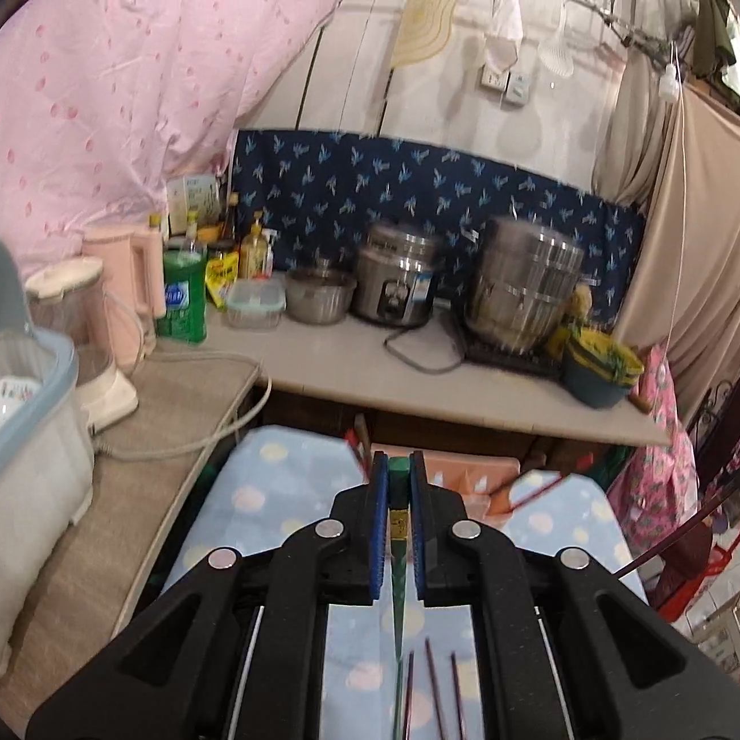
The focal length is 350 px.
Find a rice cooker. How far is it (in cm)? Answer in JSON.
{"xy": [401, 282], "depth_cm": 86.1}
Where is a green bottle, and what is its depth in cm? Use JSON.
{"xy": [184, 296], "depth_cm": 59.2}
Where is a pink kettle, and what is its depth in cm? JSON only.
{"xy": [130, 285], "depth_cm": 45.2}
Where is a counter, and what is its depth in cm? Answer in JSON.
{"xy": [341, 370], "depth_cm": 71.6}
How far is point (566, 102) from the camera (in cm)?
89.3
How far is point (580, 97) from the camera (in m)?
0.875
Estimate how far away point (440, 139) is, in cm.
100.0
